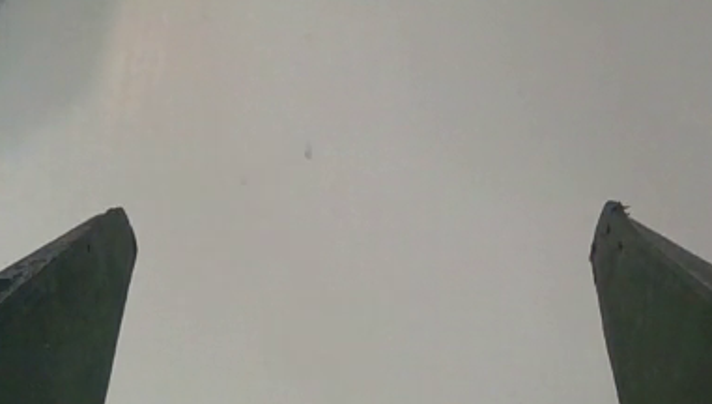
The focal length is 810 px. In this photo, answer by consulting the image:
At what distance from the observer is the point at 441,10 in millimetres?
280

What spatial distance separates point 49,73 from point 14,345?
0.781 ft

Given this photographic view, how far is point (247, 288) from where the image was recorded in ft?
0.952

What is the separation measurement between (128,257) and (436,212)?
0.473 ft

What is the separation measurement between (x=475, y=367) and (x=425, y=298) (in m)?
0.028

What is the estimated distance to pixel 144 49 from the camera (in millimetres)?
306

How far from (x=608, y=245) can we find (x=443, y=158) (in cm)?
13.7

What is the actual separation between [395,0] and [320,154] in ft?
0.200

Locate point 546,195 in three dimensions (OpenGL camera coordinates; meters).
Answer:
(0.063, 0.003, -0.268)

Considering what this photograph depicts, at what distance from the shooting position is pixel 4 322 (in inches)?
3.89

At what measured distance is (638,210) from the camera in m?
0.260

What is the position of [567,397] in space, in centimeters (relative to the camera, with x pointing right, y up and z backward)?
(6.8, -6.2, -26.2)

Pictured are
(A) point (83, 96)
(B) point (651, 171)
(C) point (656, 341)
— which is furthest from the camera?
(A) point (83, 96)

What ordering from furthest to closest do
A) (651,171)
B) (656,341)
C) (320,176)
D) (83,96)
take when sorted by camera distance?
(83,96) > (320,176) > (651,171) > (656,341)

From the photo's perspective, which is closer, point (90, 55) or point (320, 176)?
point (320, 176)

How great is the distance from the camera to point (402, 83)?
282 mm

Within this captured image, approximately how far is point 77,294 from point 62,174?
203 millimetres

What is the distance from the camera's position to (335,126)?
0.939 ft

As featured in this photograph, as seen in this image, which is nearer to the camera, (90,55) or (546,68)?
(546,68)

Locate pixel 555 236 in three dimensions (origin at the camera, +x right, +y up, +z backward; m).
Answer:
(0.066, -0.011, -0.266)

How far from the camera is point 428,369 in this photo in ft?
0.896

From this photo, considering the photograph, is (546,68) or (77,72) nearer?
(546,68)

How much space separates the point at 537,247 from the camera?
0.267m
